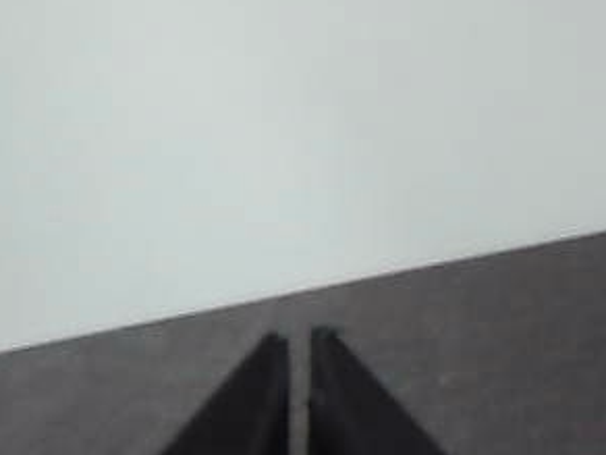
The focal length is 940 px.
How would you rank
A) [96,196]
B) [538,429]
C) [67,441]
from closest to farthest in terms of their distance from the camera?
[538,429] < [67,441] < [96,196]

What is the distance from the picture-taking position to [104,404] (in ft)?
2.321

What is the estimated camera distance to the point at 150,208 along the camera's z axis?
0.823 meters

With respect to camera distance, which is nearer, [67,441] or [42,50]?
[67,441]

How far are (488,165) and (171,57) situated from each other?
0.908 feet

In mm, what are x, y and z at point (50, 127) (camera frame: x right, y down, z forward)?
(-222, -88, 821)

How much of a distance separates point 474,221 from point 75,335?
14.98 inches

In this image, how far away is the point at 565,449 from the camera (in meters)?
0.485

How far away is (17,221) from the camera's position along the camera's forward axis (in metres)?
0.855

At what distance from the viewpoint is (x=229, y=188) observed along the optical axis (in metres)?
0.800

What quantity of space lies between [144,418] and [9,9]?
1.227ft

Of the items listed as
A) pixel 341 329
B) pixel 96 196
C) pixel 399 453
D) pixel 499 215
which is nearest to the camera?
pixel 399 453

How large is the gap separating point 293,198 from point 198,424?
0.691 m

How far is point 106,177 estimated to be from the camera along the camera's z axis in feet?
2.700

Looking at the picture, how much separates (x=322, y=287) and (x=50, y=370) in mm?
240

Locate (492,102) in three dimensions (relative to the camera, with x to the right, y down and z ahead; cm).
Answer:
(14.9, -9.7, 72.9)

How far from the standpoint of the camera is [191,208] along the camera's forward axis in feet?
2.668

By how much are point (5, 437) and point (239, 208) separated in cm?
25.4

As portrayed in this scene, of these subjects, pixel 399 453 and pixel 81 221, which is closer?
pixel 399 453

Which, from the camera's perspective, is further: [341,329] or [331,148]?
[331,148]

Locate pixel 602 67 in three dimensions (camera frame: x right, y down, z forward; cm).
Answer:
(22.6, -12.1, 70.3)

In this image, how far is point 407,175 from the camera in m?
0.761

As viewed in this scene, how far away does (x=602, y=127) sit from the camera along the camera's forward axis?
716 millimetres
